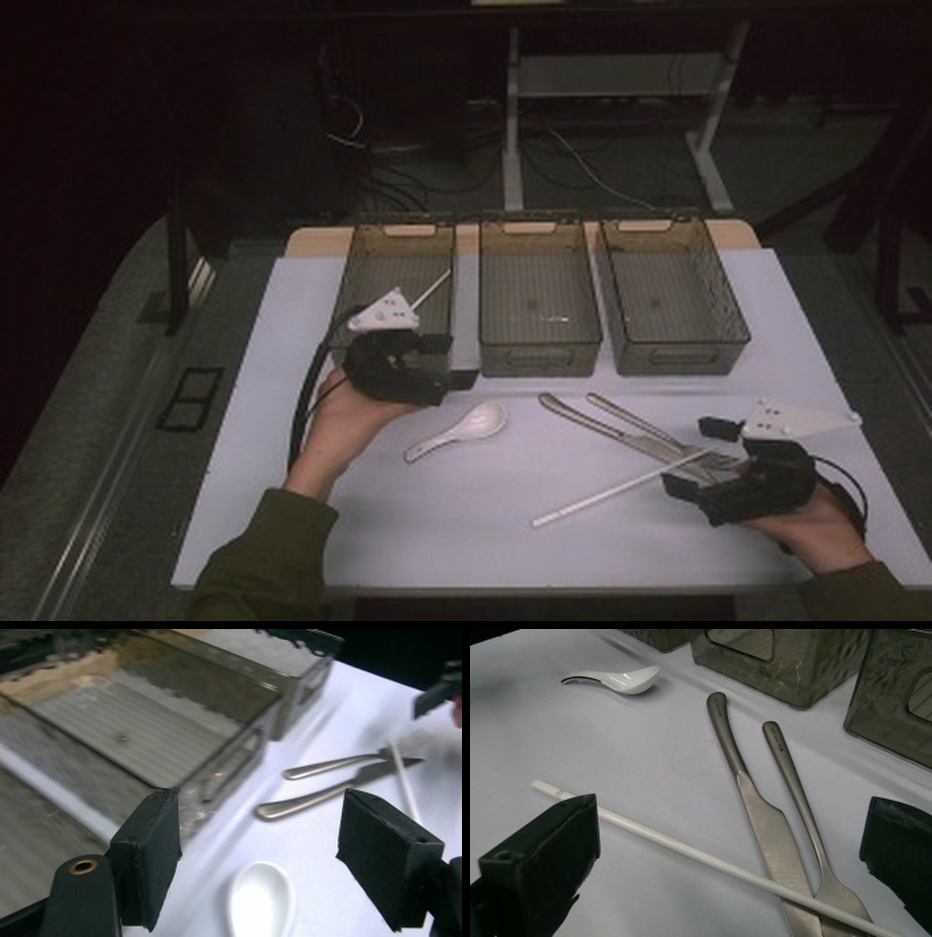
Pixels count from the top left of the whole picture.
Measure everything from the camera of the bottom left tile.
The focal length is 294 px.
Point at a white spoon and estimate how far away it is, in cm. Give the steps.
Pixel: (260, 906)
Endpoints: (227, 906), (295, 906)
Size in pixels = 295 - 227 = 68 px
Physical size ≈ 4.9 cm
Depth = focal length · physical size / size in pixels = 294 · 4.9 / 68 = 21.2 cm
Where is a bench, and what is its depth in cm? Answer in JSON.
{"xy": [355, 717], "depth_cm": 38.9}
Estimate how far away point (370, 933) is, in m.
0.203
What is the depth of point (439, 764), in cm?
34.5
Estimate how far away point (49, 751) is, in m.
0.216
